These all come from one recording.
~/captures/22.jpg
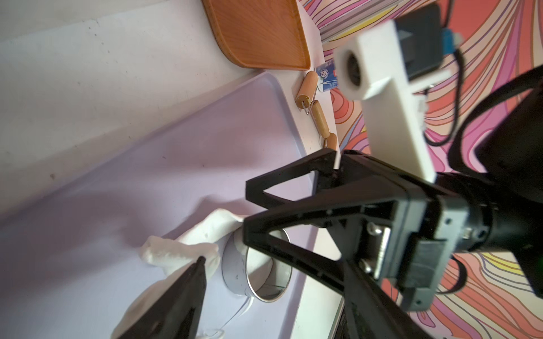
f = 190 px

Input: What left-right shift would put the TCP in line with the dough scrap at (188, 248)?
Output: 5.8 centimetres to the left, more or less.
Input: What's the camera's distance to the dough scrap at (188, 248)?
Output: Its depth is about 13.1 centimetres.
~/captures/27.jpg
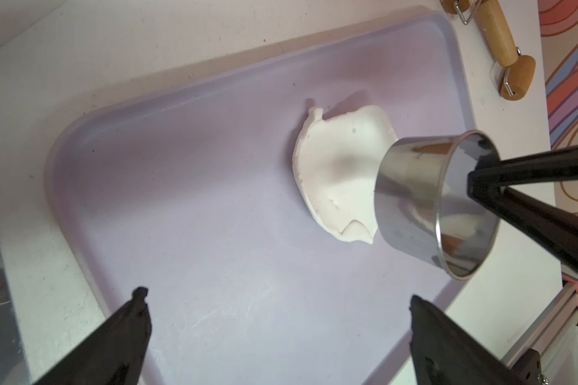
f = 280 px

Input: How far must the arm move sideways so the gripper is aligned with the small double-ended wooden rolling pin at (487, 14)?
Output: That's 25.4 centimetres to the right.
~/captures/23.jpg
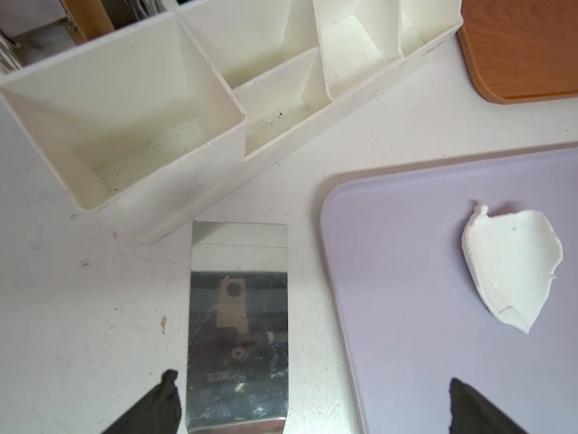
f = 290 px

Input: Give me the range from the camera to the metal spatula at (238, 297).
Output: Estimated at 21.2 centimetres.
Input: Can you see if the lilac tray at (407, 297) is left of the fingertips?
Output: no
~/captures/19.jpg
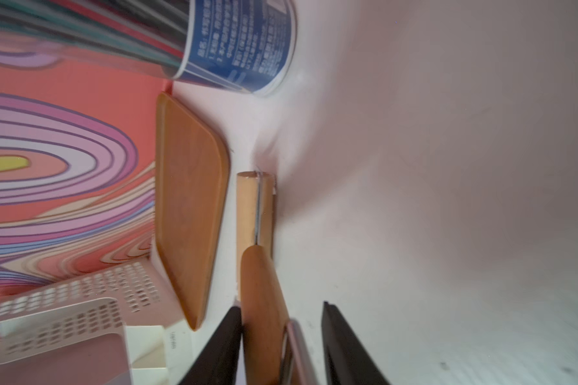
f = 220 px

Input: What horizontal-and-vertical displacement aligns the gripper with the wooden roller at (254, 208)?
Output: Move 2.7 centimetres to the left and 0.1 centimetres up to align with the wooden roller at (254, 208).
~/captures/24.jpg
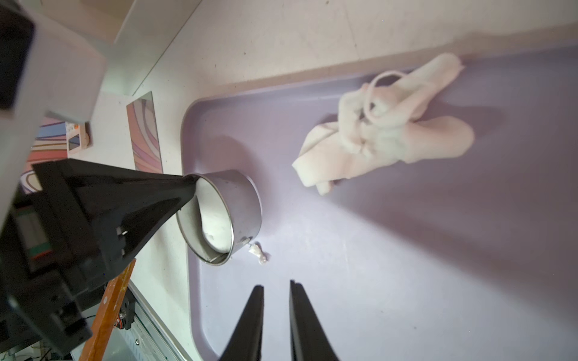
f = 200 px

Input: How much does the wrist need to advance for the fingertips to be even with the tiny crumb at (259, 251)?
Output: 7.0 centimetres or so.
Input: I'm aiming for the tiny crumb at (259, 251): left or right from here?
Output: It's left for the tiny crumb at (259, 251).
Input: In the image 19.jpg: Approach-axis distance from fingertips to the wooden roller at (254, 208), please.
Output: The wooden roller at (254, 208) is 8.6 centimetres ahead.
